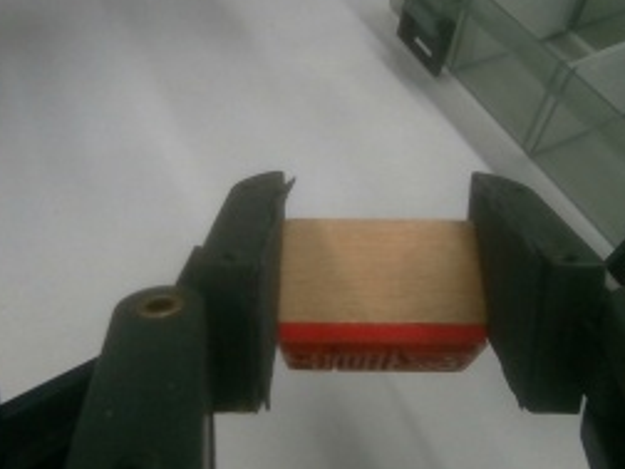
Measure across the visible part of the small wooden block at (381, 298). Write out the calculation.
True size ~ 2.4 cm
Opposite edges: (381, 219), (381, 370)
Size in the image = 370 - 219 = 151 px
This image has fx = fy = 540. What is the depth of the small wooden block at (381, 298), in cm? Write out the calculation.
Depth = focal length * true size / size in the image = 540 * 2.4 / 151 = 8.6 cm
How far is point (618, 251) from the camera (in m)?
0.149
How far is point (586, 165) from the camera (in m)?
0.160
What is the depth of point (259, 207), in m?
0.081
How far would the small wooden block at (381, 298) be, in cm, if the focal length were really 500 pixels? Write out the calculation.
Depth = focal length * true size / size in the image = 500 * 2.4 / 151 = 7.9 cm
